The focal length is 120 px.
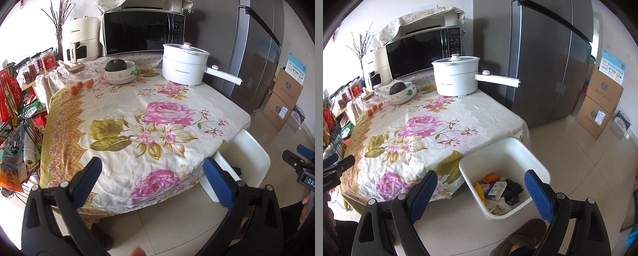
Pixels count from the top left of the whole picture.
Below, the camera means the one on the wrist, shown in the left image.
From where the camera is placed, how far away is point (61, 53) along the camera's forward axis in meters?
0.518

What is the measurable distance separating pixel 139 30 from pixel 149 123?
49.7 centimetres

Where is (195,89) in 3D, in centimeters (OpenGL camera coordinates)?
(19.9, 16.1, -52.6)

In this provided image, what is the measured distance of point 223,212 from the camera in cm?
38.5

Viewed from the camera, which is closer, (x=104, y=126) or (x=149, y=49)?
(x=104, y=126)

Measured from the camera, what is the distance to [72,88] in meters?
0.456

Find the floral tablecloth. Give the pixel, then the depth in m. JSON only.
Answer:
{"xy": [149, 122], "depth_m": 0.362}

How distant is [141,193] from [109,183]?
0.073 meters

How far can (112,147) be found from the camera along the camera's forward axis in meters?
0.291

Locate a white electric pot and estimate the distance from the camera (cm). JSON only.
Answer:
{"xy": [184, 65], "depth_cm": 46.4}

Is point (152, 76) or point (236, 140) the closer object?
point (236, 140)

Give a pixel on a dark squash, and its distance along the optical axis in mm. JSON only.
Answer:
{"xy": [115, 65], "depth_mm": 475}

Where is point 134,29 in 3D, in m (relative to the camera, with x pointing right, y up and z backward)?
(-0.088, 0.481, -0.471)

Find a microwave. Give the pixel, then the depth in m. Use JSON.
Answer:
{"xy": [142, 31], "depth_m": 0.494}

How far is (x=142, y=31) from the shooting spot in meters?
0.493

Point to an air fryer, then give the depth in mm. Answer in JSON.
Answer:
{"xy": [82, 39], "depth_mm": 463}

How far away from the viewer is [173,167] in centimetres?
26.3

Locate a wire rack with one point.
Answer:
(18, 122)

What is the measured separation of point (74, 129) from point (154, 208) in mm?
441

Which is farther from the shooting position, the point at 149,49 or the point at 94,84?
the point at 149,49

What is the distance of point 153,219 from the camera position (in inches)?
15.50

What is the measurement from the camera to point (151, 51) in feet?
2.046

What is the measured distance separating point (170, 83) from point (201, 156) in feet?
1.303
